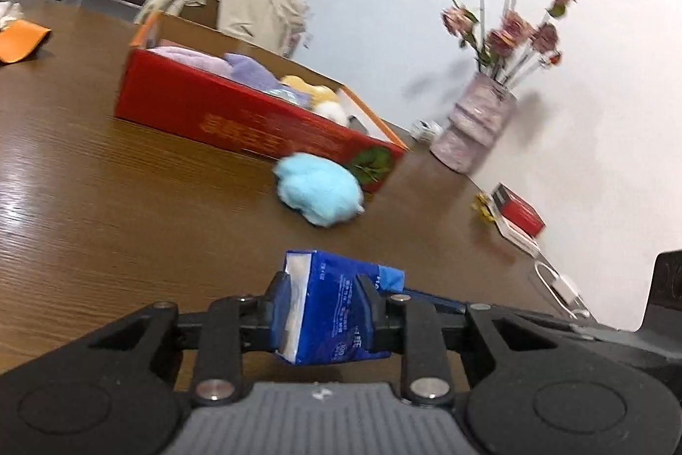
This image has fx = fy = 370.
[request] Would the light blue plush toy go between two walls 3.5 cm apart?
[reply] No
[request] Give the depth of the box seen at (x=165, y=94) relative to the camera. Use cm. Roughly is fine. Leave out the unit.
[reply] 31
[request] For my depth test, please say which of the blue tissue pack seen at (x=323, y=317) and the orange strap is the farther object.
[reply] orange strap
